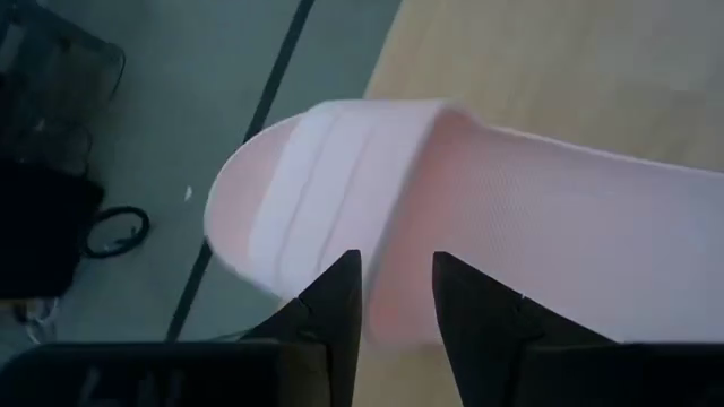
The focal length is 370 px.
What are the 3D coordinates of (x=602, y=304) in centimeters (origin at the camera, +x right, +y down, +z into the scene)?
(9.0, 3.7, 13.8)

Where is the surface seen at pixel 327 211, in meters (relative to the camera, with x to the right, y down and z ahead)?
(-0.014, 0.002, 0.139)

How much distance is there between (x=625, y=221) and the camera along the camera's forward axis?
0.139 m

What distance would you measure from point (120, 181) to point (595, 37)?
2.173m

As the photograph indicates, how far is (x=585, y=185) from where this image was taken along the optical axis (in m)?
0.143

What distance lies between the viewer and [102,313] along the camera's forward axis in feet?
5.705

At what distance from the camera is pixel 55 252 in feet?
5.739

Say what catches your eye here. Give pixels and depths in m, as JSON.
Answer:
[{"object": "strap", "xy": [296, 193], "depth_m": 0.147}]

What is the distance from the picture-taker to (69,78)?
87.63 inches

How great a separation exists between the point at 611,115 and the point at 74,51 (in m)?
2.907

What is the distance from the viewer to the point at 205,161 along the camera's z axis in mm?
1648

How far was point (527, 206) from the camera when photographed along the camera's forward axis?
5.75 inches

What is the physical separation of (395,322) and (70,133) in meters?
2.650

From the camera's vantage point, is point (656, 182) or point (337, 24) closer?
point (656, 182)

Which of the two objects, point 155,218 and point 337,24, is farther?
point 155,218

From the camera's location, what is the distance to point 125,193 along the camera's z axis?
71.98 inches

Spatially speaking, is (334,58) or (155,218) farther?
(155,218)

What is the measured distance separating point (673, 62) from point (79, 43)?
8.771 feet
